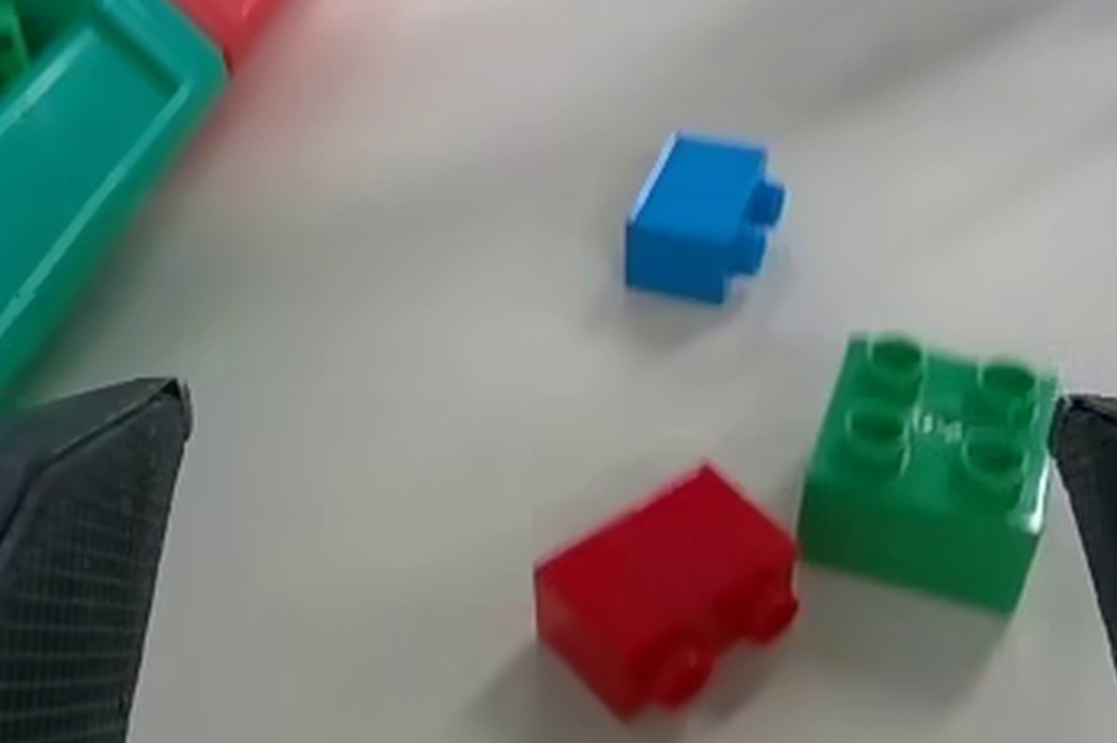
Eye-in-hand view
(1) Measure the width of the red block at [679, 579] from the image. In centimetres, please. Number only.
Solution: 2.4
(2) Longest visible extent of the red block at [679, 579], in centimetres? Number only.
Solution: 3.4
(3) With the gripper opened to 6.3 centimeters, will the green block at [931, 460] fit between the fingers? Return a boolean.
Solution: true
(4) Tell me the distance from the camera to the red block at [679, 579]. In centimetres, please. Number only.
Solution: 17.2
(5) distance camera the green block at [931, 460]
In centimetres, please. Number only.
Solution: 18.2
